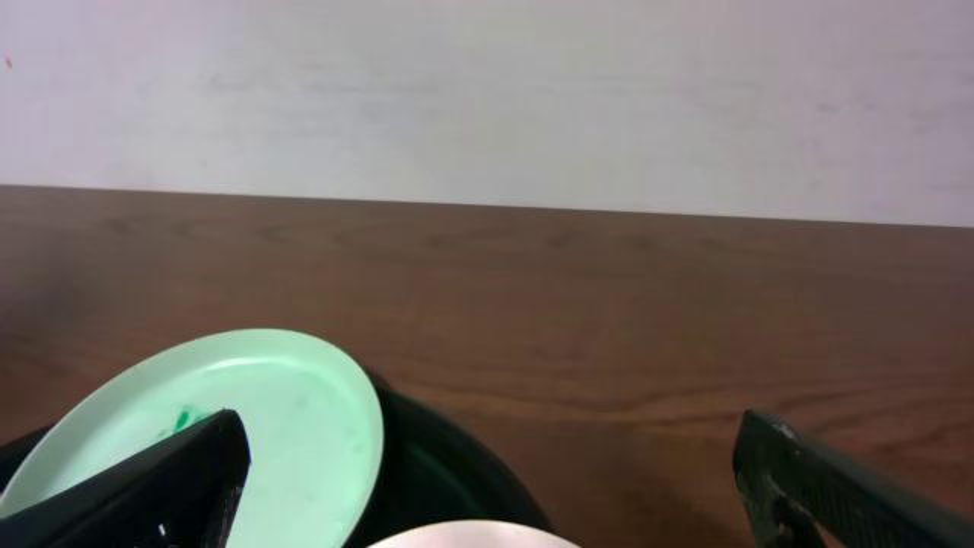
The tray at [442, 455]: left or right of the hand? left
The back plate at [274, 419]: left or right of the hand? left
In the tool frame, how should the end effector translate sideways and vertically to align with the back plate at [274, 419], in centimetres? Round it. 13 centimetres left; 13 centimetres down
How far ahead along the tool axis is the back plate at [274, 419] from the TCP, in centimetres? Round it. 16 centimetres
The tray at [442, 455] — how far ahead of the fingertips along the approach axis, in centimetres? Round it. 15 centimetres
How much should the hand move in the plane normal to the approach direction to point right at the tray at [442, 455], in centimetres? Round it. 2 centimetres left; 15 centimetres down
